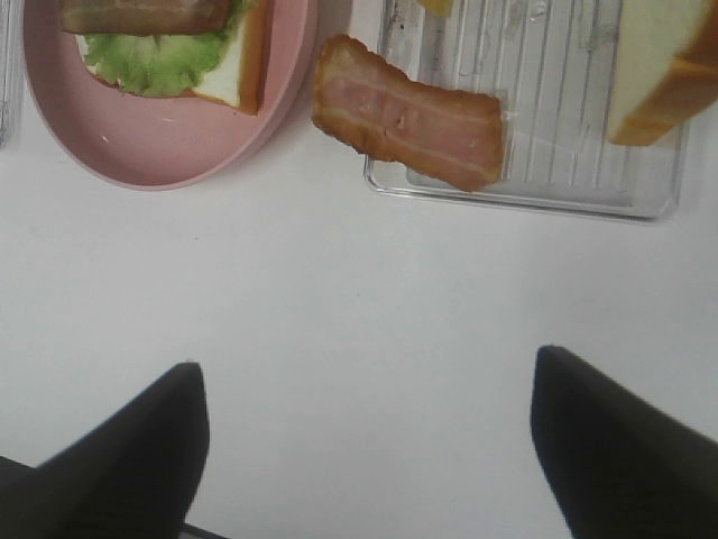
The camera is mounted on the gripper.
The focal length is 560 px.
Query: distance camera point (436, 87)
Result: 31.3 cm.
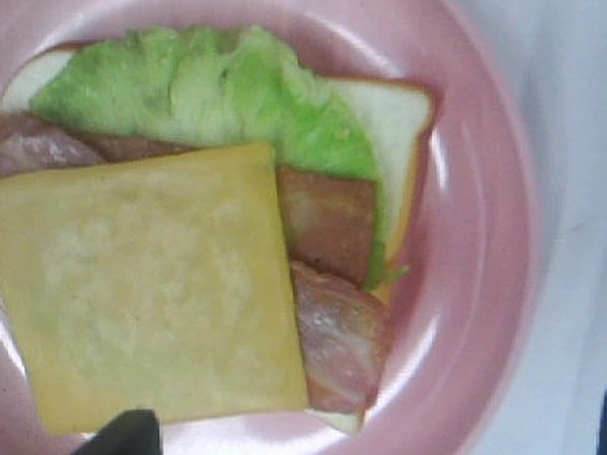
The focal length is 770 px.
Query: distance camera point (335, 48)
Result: 24.5 cm.
